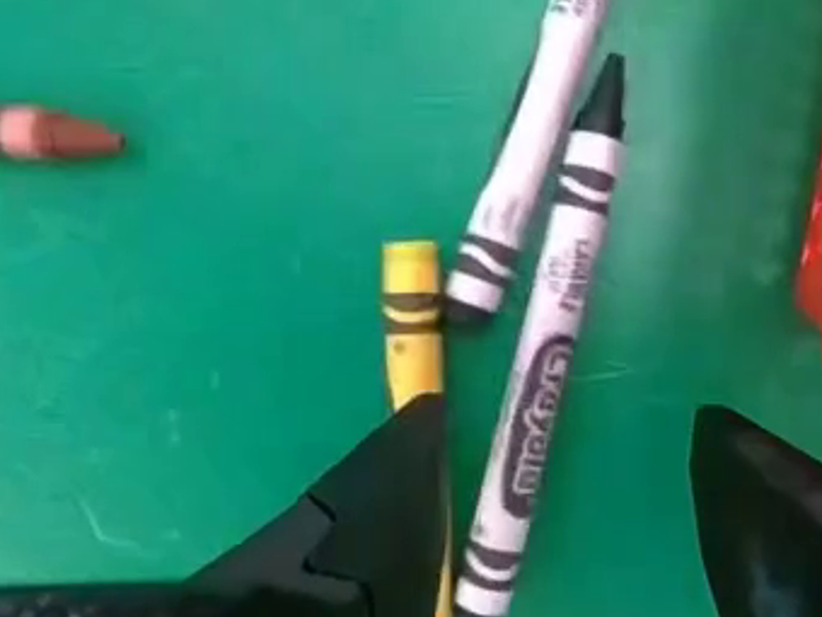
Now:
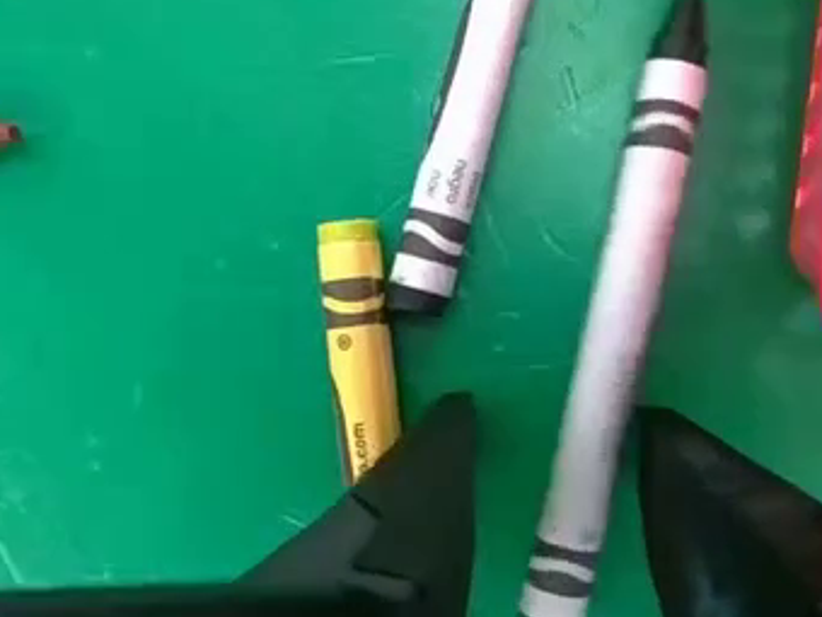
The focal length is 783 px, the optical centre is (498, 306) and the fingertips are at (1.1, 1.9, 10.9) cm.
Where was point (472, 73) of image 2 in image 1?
[530, 122]
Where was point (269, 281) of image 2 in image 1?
[339, 287]
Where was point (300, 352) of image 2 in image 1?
[361, 352]
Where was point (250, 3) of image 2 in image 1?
[342, 44]
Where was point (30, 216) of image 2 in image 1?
[130, 214]
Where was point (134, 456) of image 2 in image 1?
[210, 431]
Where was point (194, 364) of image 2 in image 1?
[267, 355]
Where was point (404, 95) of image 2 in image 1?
[476, 133]
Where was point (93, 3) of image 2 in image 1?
[198, 32]
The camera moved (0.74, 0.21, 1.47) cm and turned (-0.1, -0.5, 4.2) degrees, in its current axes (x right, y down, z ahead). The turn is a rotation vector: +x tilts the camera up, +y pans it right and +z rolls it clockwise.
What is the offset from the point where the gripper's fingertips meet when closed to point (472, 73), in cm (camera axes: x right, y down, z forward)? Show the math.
Match in image 1: (530, 122)
Lens distortion: small
With the camera's turn undone = (530, 122) rotated by (0.1, 0.5, -4.2) degrees = (523, 118)
Disparity in x = 523 − 472 = 51 px
Pixels from centre = 523 − 498 = 25 px
Depth = (focal length × move right − pixels from centre × move ahead) ÷ disparity = (783 × 0.74 − 25 × 1.47) ÷ 51 = (579.42 − 36.75) ÷ 51 = 542.67 ÷ 51 = 10.6 cm
Right of the camera = (x − centre x) × depth ÷ focal length = (472 − 498) × 10.6 ÷ 783 = -0.4 cm
Down from the camera = (y − centre y) × depth ÷ focal length = (73 − 306) × 10.6 ÷ 783 = -3.2 cm
Offset = (right, down, depth) − fingertips = (-0.4, -3.2, 10.6) − (1.1, 1.9, 10.9) = (-1.5, -5.1, -0.3) cm
If I closed now, would that point be between the fingertips? no
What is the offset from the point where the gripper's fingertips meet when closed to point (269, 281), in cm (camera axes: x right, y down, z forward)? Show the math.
Match in image 1: (339, 287)
Lens distortion: small
With the camera's turn undone = (339, 287) rotated by (0.1, 0.5, -4.2) degrees = (345, 297)
Disparity in x = 345 − 269 = 76 px
Pixels from centre = 345 − 498 = -153 px
Depth = (focal length × move right − pixels from centre × move ahead) ÷ disparity = (783 × 0.74 − (-153) × 1.47) ÷ 76 = (579.42 − (-224.91)) ÷ 76 = 804.33 ÷ 76 = 10.6 cm
Right of the camera = (x − centre x) × depth ÷ focal length = (269 − 498) × 10.6 ÷ 783 = -3.1 cm
Down from the camera = (y − centre y) × depth ÷ focal length = (281 − 306) × 10.6 ÷ 783 = -0.3 cm
Offset = (right, down, depth) − fingertips = (-3.1, -0.3, 10.6) − (1.1, 1.9, 10.9) = (-4.2, -2.2, -0.3) cm
If I closed now, would that point be between the fingertips? no
